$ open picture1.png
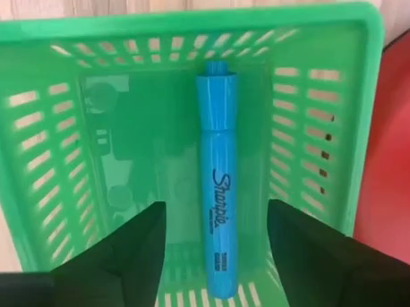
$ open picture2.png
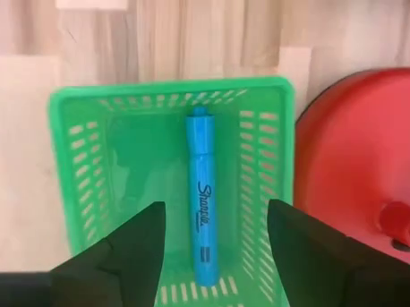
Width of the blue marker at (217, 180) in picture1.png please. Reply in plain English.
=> It's about 16 millimetres across.
